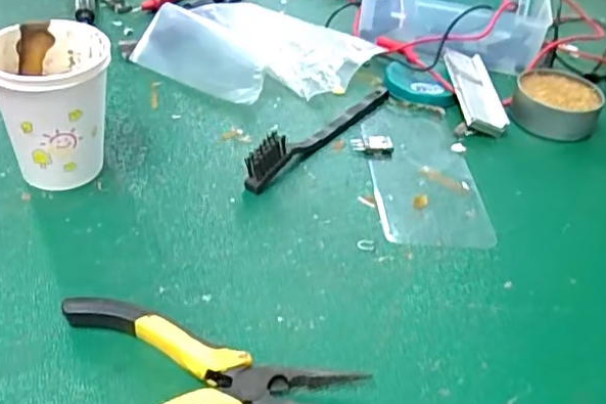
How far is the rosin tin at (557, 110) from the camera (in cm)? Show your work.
Opposite edges: (510, 105), (604, 105)
Actual size across the view ≈ 7.5 cm
Size in the image = 604 − 510 = 94 px
Focal length ≈ 640 px
Distance from the camera = focal length × actual size ÷ size in the image = 640 × 7.5 ÷ 94 = 51.1 cm
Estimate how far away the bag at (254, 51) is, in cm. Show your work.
Opposite edges: (148, 25), (346, 89)
Actual size across the view ≈ 18.2 cm
Size in the image = √((346 − 148)² + (89 − 25)²) = 208 px
Distance from the camera = focal length × actual size ÷ size in the image = 640 × 18.2 ÷ 208 = 56.0 cm
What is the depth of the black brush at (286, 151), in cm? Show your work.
Opposite edges: (244, 186), (382, 87)
Actual size across the view ≈ 12.3 cm
Size in the image = √((382 − 244)² + (186 − 87)²) = 170 px
Distance from the camera = focal length × actual size ÷ size in the image = 640 × 12.3 ÷ 170 = 46.3 cm
